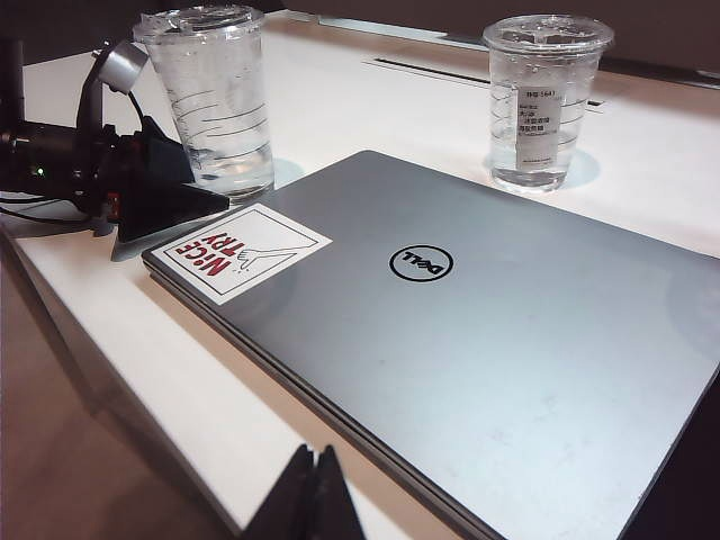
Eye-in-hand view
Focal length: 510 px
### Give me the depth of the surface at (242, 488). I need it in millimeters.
227 mm

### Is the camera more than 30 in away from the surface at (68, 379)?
yes

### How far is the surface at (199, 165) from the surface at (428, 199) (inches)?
7.3 in

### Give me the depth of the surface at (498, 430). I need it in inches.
8.6 in

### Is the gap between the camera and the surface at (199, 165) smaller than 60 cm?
yes

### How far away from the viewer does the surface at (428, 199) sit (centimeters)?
38.4 cm

